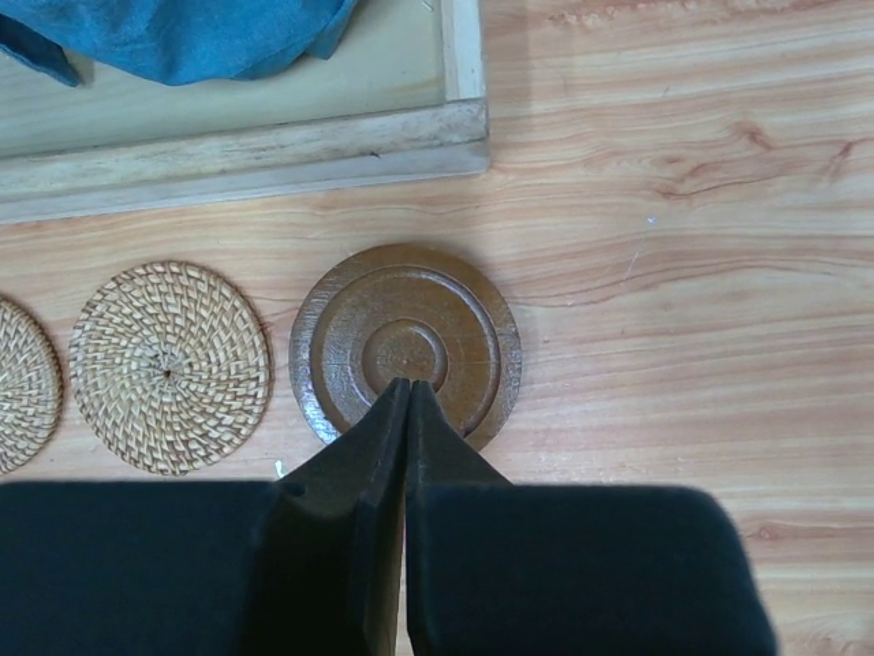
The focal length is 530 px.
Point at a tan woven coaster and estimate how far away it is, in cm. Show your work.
Location: (168, 347)
Endpoints: (97, 293), (244, 440)
Size in pixels = sqrt((244 - 97)^2 + (440 - 293)^2) = 208 px
Actual size ≈ 10.6 cm
Depth = focal length * actual size / size in pixels = 530 * 10.6 / 208 = 27.0 cm
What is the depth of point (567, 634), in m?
0.028
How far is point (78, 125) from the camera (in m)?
0.264
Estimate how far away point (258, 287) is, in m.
0.264
